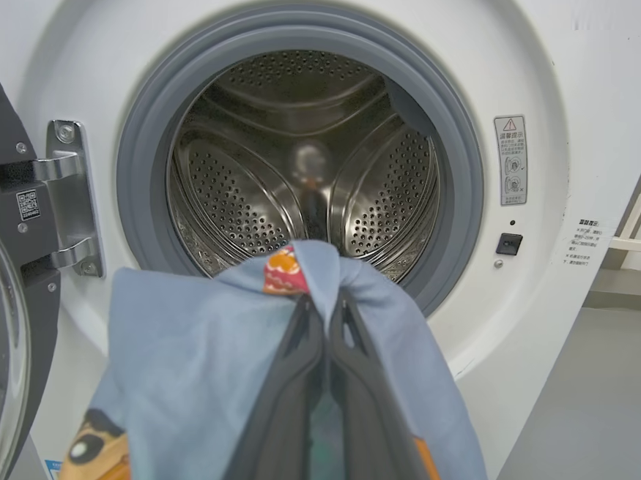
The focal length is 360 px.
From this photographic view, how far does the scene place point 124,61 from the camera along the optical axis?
255 mm

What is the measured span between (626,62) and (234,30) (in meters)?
0.293

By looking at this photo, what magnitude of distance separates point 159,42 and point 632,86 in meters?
0.356

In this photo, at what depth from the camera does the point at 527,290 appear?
344 mm

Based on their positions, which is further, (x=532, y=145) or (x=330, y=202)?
(x=330, y=202)

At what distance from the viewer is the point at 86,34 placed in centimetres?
24.4

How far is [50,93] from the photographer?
25.8cm

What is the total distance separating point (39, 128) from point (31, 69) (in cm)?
4.3

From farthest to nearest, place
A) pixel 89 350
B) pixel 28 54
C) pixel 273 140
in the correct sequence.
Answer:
pixel 273 140
pixel 89 350
pixel 28 54

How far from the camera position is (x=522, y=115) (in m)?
0.282

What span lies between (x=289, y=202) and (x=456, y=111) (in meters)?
0.371

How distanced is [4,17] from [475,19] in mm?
314

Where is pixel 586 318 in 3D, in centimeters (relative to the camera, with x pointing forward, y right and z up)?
(109.0, 83.9, -25.0)

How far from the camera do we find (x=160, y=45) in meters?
0.252

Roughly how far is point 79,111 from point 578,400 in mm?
1010

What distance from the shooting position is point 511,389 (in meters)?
0.390

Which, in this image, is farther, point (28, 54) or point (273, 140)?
point (273, 140)

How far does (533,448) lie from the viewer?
2.113ft

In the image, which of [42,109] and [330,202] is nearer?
[42,109]

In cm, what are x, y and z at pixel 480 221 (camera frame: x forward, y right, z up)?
(32.5, 14.7, 1.7)

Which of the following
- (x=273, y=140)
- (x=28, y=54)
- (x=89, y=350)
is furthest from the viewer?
(x=273, y=140)

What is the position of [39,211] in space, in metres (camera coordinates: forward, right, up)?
(0.260, -0.201, 0.021)

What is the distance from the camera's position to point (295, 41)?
0.255 meters
